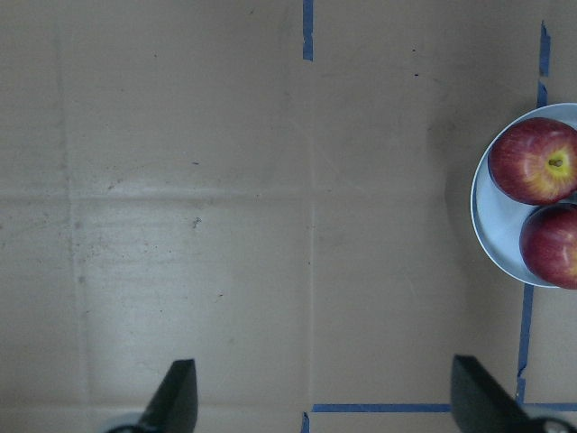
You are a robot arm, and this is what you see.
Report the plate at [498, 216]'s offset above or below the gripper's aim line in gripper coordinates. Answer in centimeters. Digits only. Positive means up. 3.2
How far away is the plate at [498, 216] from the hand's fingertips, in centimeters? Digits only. 33.7
